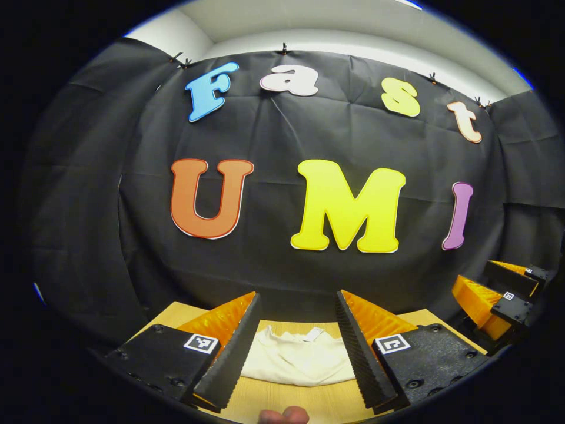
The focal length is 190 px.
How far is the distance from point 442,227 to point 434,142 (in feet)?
1.259

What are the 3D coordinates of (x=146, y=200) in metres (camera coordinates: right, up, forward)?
(-0.527, 0.053, 0.585)

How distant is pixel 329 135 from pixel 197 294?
794 mm

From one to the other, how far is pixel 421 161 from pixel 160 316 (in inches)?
45.85

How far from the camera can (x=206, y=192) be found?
0.591 meters

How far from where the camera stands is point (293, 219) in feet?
1.832

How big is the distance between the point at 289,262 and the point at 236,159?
40.6cm

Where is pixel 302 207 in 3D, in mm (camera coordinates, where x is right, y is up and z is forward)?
(58, 15, 554)

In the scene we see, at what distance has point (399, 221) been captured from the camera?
1.759ft

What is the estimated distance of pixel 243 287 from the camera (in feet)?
1.907

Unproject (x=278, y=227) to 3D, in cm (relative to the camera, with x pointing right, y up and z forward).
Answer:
(-1.2, -5.3, 56.4)

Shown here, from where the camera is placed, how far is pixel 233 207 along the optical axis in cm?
58.3

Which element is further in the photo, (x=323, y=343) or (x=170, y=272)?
(x=170, y=272)

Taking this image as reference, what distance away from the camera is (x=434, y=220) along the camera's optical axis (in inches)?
20.32

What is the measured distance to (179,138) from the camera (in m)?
0.594

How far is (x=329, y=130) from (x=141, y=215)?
0.765 meters

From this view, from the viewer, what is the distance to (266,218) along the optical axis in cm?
56.8

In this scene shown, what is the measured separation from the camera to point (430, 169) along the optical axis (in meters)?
0.516

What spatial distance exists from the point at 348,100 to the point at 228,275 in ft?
2.667
